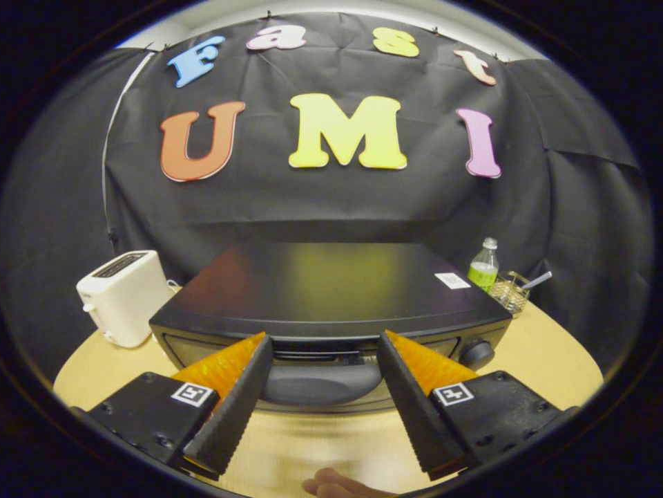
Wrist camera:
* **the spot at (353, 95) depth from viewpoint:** 21.1in
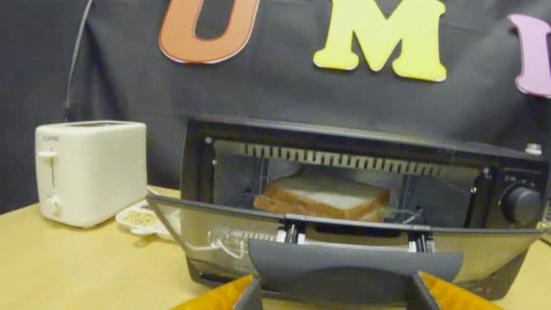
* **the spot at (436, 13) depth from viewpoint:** 27.5in
